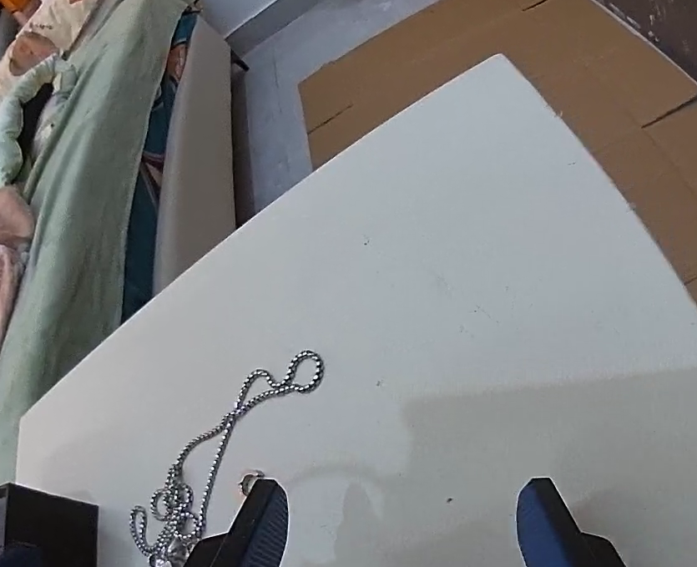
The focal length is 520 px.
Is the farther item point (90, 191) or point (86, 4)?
point (86, 4)

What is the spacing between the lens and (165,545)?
20.7 cm

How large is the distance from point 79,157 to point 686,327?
2.425 ft

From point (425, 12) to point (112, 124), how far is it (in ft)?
2.607

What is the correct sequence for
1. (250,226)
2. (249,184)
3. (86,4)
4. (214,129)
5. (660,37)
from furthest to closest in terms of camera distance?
(86,4) → (249,184) → (214,129) → (660,37) → (250,226)

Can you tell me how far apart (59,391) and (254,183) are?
2.890 feet

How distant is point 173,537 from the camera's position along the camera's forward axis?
206mm

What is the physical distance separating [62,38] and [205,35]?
0.558 meters

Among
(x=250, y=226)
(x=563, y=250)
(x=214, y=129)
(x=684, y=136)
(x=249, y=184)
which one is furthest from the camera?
(x=249, y=184)

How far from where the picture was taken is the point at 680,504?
4.05 inches

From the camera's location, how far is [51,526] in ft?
0.720

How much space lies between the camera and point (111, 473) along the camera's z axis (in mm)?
255

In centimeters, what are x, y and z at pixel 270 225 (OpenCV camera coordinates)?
(-4.0, -3.0, 26.1)

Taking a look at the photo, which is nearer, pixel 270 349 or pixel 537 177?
pixel 537 177

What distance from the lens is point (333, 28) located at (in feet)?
4.467

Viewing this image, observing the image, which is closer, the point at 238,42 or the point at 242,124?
the point at 242,124

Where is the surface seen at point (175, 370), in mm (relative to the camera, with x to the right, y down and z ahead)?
(-91, 43, 256)

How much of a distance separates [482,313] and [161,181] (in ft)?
2.518

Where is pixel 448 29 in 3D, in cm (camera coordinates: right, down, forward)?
(20.9, -58.0, 104.8)

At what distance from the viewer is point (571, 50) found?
0.812 metres

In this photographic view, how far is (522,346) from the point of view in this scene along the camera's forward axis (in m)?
0.152

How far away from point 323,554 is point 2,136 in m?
0.913

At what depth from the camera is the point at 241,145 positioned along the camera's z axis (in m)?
1.275
